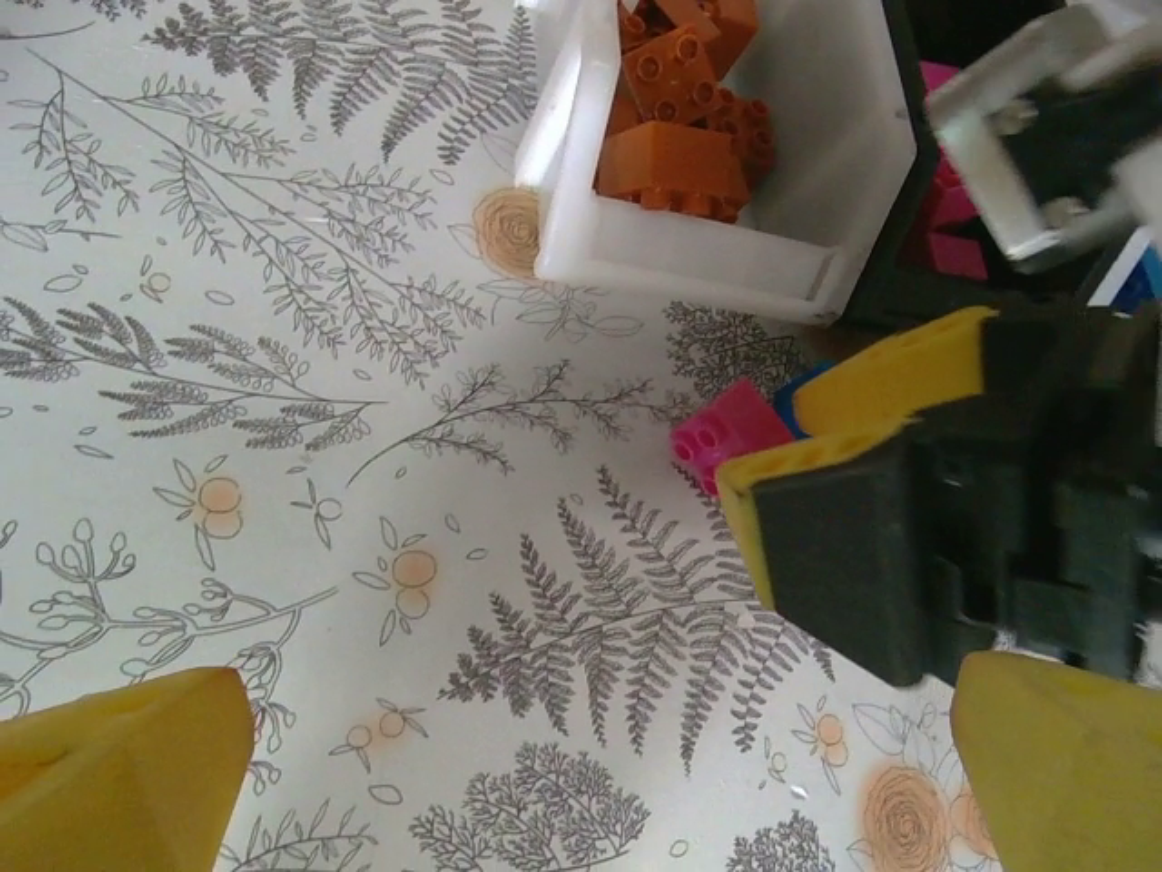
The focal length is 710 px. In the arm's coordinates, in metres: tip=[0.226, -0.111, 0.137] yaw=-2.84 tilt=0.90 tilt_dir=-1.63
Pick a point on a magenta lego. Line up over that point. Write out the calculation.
Magenta lego: at (736, 435)
Going straight down, the gripper lands at: (423, 707)
Gap right in the picture: about 0.089 m
Gap up in the picture: about 0.083 m
Picture right, in the arm's axes = (cos(yaw), sin(yaw)) = (cos(-2.84), sin(-2.84)) = (-0.955, -0.297)
Picture up, in the arm's axes = (-sin(yaw), cos(yaw)) = (0.297, -0.955)
Move = gap right * picture right + gap up * picture up = 0.089 * (-0.955, -0.297) + 0.083 * (0.297, -0.955) = (-0.060, -0.106) m
Goal = tip + move = (0.226, -0.111) + (-0.060, -0.106) = (0.166, -0.217) m
Length of the move = sqrt((-0.060)^2 + (-0.106)^2) = 0.122 m
Lined up to begin with (within 0.02 m)? 0.122 >= 0.02, so no
